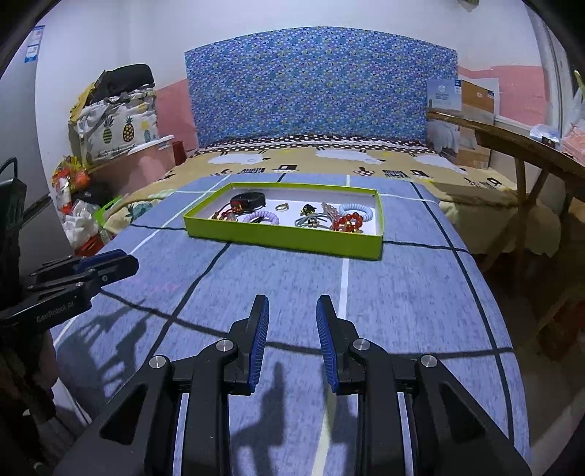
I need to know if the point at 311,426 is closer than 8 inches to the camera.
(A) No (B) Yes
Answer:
B
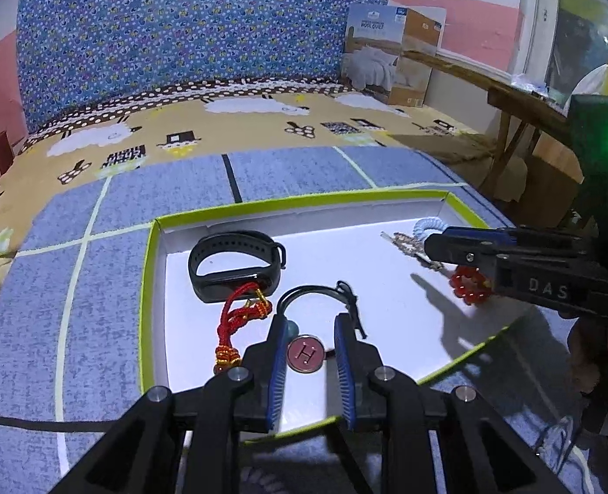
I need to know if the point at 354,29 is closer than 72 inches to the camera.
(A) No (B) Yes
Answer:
B
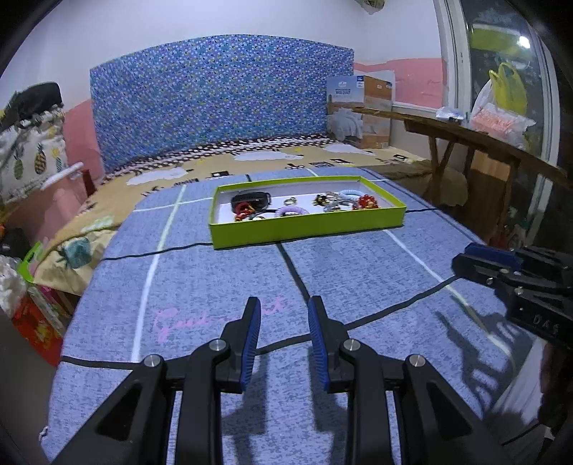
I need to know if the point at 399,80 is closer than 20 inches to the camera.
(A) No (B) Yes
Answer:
A
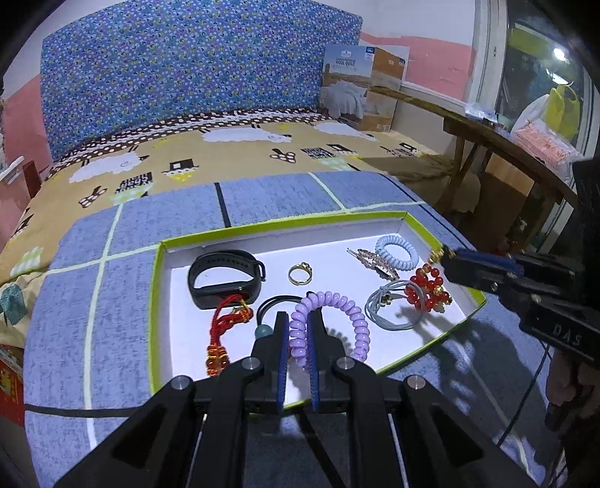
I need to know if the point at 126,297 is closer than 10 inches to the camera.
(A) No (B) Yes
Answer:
B
